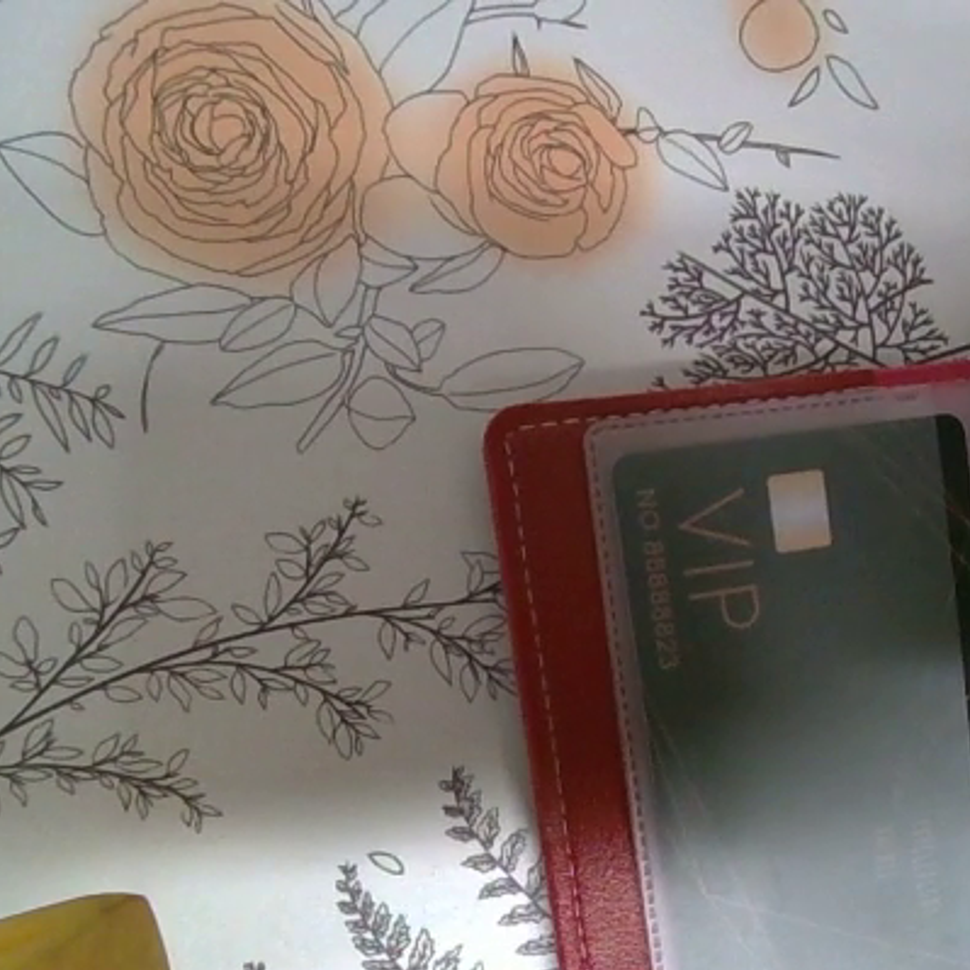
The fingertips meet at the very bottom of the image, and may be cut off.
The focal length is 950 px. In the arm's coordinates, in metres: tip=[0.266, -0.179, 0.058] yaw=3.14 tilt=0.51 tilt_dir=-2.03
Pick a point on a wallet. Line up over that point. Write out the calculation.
Wallet: pixel (844, 626)
Where the gripper would land: (564, 835)
Offset right in the picture ~ 0.041 m
Offset up in the picture ~ 0.027 m
Picture right, in the arm's axes = (cos(yaw), sin(yaw)) = (cos(3.14), sin(3.14)) = (-1.000, 0.002)
Picture up, in the arm's axes = (-sin(yaw), cos(yaw)) = (-0.002, -1.000)
Move = offset right * picture right + offset up * picture up = 0.041 * (-1.000, 0.002) + 0.027 * (-0.002, -1.000) = (-0.041, -0.027) m
Goal = tip + move = (0.266, -0.179) + (-0.041, -0.027) = (0.225, -0.206) m
Length of the move = sqrt((-0.041)**2 + (-0.027)**2) = 0.049 m
Lined up to begin with (within 0.02 m)? 0.049 >= 0.02, so no
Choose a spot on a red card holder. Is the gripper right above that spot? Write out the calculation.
Red card holder: pixel (538, 443)
Where the gripper would land: (564, 835)
Offset right in the picture ~ -0.003 m
Offset up in the picture ~ 0.053 m
Picture right, in the arm's axes = (cos(yaw), sin(yaw)) = (cos(3.14), sin(3.14)) = (-1.000, 0.002)
Picture up, in the arm's axes = (-sin(yaw), cos(yaw)) = (-0.002, -1.000)
Move = offset right * picture right + offset up * picture up = -0.003 * (-1.000, 0.002) + 0.053 * (-0.002, -1.000) = (0.003, -0.053) m
Goal = tip + move = (0.266, -0.179) + (0.003, -0.053) = (0.269, -0.232) m
Length of the move = sqrt(0.003**2 + (-0.053)**2) = 0.053 m
Lined up (within 0.02 m)? 0.053 >= 0.02, so no
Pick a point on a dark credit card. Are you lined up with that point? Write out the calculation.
Dark credit card: pixel (830, 820)
Where the gripper would land: (564, 835)
Offset right in the picture ~ 0.039 m
Offset up in the picture ~ -0.001 m
Picture right, in the arm's axes = (cos(yaw), sin(yaw)) = (cos(3.14), sin(3.14)) = (-1.000, 0.002)
Picture up, in the arm's axes = (-sin(yaw), cos(yaw)) = (-0.002, -1.000)
Move = offset right * picture right + offset up * picture up = 0.039 * (-1.000, 0.002) + (-0.001) * (-0.002, -1.000) = (-0.039, 0.001) m
Goal = tip + move = (0.266, -0.179) + (-0.039, 0.001) = (0.227, -0.178) m
Length of the move = sqrt((-0.039)**2 + 0.001**2) = 0.039 m
Lined up (within 0.02 m)? 0.039 >= 0.02, so no
